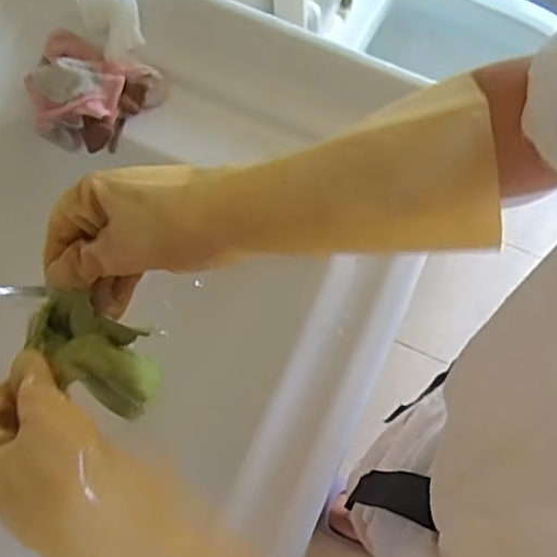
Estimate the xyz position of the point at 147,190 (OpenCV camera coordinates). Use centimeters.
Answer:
(-7.6, -5.1, 37.6)

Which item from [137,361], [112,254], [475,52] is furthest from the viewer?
[475,52]

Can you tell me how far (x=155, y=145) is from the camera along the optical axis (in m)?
0.535

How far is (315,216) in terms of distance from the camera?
1.227ft

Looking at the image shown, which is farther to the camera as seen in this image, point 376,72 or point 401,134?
point 376,72

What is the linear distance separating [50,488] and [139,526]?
48 millimetres

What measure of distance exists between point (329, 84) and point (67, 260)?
0.259 metres

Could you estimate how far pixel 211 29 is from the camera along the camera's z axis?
52.9cm

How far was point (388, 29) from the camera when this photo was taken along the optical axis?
1.131 m

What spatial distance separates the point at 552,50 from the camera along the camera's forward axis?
32.4cm

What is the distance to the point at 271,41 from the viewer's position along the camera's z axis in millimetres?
528

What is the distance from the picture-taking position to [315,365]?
0.485 metres

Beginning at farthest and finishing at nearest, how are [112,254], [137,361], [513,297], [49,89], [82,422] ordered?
[49,89] → [137,361] → [112,254] → [82,422] → [513,297]

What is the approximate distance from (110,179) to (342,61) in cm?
23.0

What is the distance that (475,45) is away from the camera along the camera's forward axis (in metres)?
1.136

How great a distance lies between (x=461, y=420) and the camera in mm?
334

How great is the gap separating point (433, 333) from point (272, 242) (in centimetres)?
100.5

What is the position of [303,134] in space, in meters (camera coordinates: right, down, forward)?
(0.020, -0.118, 0.542)

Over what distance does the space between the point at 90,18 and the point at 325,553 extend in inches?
35.34

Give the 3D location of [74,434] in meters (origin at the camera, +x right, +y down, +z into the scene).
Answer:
(-0.108, 0.083, 0.340)

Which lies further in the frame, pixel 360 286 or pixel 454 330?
pixel 454 330

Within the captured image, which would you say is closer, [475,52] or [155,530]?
[155,530]

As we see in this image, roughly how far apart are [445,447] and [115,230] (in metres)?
0.218
